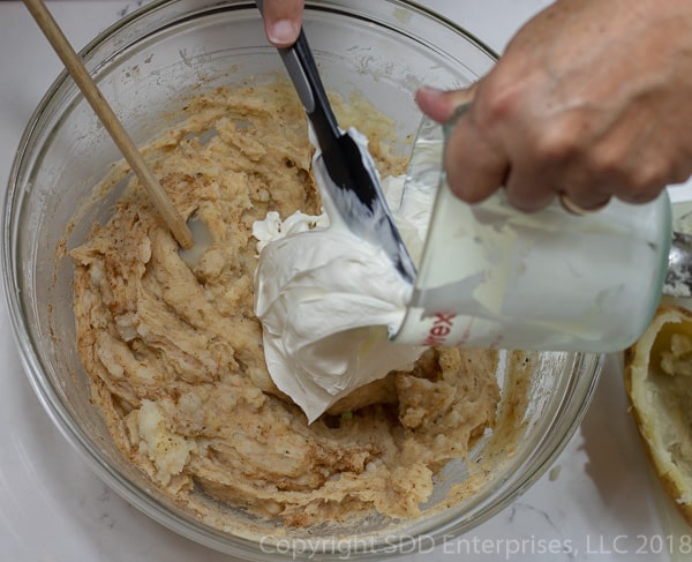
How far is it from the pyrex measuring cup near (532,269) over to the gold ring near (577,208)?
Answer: 0.031 meters
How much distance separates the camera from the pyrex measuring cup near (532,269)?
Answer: 0.444 meters
